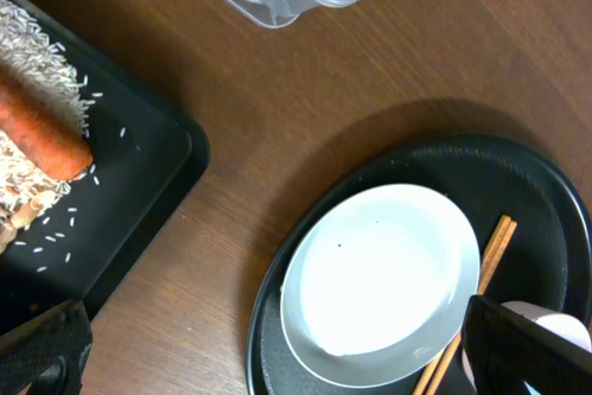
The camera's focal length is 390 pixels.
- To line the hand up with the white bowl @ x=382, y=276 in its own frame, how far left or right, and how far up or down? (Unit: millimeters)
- Move the gripper 92 mm to the right and 155 mm down.
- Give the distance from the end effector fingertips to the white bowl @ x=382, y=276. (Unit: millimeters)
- It measures 270 mm.
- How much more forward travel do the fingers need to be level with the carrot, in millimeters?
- About 142 mm.
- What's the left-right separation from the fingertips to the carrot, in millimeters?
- That's 133 mm to the left.
